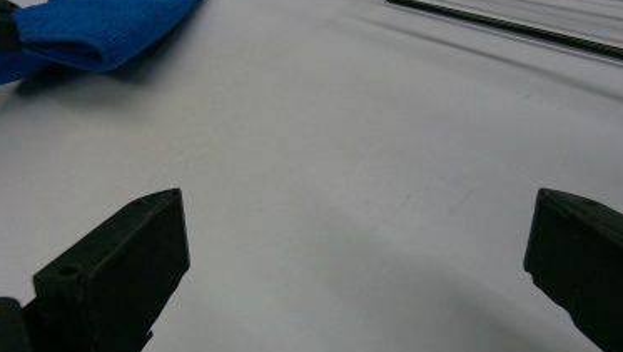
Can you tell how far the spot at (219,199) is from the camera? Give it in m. 0.180 m
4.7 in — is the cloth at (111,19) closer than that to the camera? No
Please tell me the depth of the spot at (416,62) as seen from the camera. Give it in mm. 207 mm
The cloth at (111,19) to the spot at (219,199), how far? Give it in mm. 155 mm
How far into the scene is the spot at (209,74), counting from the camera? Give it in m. 0.249 m
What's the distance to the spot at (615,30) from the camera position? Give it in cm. 18.5 cm
